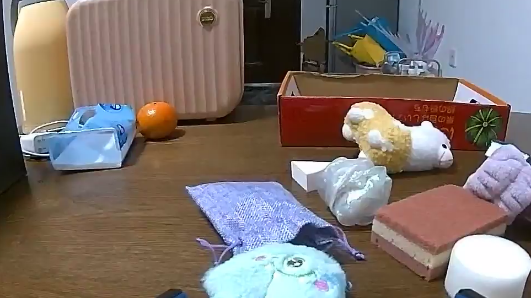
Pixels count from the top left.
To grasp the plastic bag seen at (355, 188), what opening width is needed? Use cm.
Around 6.3 centimeters
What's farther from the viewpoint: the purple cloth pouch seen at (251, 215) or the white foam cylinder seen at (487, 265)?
The purple cloth pouch
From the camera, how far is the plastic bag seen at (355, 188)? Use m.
Around 0.352 meters
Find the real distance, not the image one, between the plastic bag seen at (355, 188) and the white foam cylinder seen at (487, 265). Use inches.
Around 5.3 inches
